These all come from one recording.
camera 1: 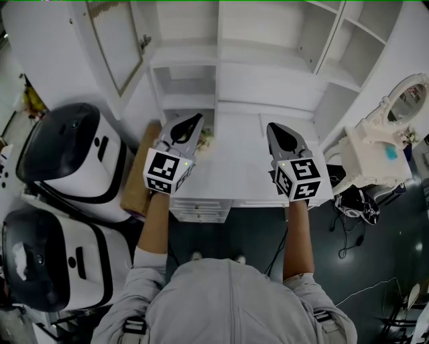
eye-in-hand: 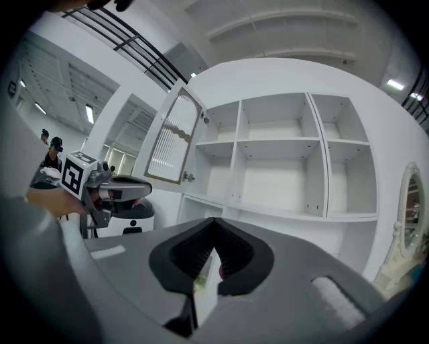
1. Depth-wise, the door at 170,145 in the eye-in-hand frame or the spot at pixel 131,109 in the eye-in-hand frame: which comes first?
door at 170,145 in the eye-in-hand frame
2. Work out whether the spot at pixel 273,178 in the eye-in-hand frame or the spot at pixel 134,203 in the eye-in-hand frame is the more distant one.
spot at pixel 273,178 in the eye-in-hand frame
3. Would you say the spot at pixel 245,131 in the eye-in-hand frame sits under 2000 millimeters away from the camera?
yes
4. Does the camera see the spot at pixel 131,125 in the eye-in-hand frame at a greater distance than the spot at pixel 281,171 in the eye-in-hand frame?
yes
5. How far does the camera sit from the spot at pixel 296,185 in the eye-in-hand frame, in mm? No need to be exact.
486
